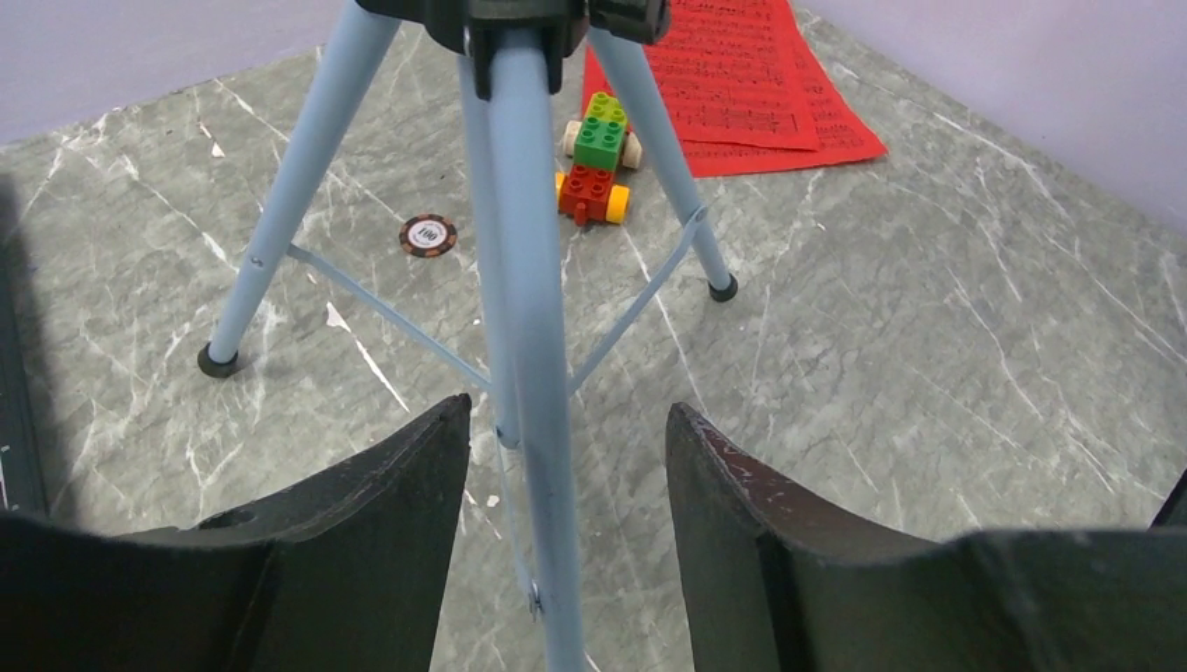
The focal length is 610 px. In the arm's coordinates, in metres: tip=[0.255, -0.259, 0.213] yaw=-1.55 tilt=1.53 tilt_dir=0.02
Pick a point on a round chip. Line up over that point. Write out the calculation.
Round chip: pixel (429, 234)
Going straight down, the gripper lands at: (563, 439)
Gap right in the image ≈ -0.097 m
Gap up in the image ≈ 0.244 m
Image right, in the arm's axes = (cos(yaw), sin(yaw)) = (cos(-1.55), sin(-1.55)) = (0.021, -1.000)
Image up, in the arm's axes = (-sin(yaw), cos(yaw)) = (1.000, 0.021)
Move = gap right × image right + gap up × image up = -0.097 × (0.021, -1.000) + 0.244 × (1.000, 0.021) = (0.242, 0.102) m
New position = tip + move = (0.255, -0.259) + (0.242, 0.102) = (0.497, -0.157) m
Distance to move = √(0.242² + 0.102²) = 0.263 m
Already lined up (within 0.02 m)? 0.263 ≥ 0.02, so no
